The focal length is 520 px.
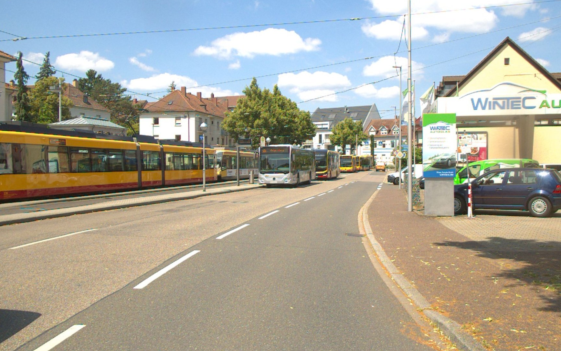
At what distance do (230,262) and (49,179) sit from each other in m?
18.8

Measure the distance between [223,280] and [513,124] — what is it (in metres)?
26.4

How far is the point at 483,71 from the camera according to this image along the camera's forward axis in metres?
49.7

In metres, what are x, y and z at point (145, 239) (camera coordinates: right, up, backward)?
(-2.83, -1.29, -11.00)

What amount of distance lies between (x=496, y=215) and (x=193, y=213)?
31.6 ft

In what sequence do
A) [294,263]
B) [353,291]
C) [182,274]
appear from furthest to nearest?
[294,263]
[182,274]
[353,291]

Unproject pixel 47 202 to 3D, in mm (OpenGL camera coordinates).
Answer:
(-10040, -1086, -22743)

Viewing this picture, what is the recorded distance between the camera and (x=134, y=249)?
9.70 meters

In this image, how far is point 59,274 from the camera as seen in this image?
7597mm

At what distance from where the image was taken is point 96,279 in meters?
7.40

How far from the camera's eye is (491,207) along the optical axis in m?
16.2

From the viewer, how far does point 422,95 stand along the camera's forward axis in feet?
127

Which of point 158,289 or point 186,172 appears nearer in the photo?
point 158,289

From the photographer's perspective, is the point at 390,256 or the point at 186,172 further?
the point at 186,172

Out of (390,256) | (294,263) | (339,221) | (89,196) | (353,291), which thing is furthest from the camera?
(89,196)

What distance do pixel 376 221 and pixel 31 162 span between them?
747 inches

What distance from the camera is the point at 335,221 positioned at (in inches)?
610

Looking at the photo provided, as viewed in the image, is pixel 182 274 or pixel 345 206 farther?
pixel 345 206

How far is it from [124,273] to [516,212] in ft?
44.5

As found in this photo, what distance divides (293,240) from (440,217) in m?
6.47

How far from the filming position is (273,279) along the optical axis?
7.33 m

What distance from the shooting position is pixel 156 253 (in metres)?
9.48

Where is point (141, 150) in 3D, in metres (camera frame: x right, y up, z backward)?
(-8.87, 1.52, -33.53)
